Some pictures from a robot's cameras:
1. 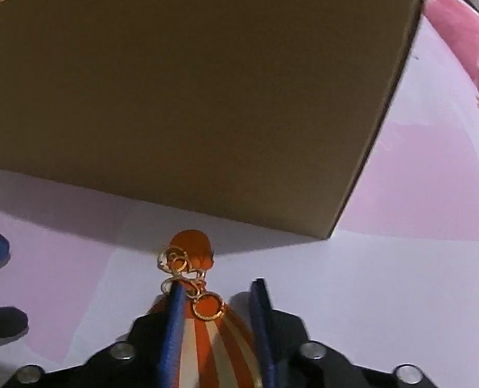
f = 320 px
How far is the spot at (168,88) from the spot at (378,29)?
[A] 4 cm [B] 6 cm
B
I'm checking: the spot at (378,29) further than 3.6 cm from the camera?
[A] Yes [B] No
A
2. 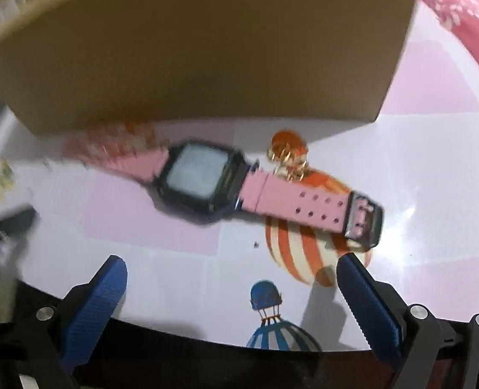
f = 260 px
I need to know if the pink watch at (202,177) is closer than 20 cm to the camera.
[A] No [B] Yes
B
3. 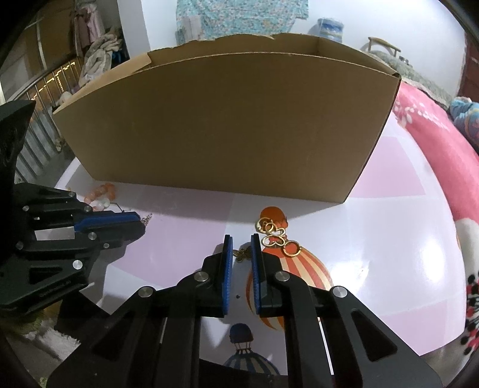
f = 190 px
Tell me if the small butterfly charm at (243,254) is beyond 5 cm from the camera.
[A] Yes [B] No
A
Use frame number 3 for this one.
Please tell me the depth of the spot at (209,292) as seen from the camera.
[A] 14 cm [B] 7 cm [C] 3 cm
B
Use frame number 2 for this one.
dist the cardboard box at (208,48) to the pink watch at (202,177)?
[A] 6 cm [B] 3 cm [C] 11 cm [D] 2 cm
A
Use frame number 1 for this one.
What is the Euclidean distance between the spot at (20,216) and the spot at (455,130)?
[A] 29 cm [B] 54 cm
A
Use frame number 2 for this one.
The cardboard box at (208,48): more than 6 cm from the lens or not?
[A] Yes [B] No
A
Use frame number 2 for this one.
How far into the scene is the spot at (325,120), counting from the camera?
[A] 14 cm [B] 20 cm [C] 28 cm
A
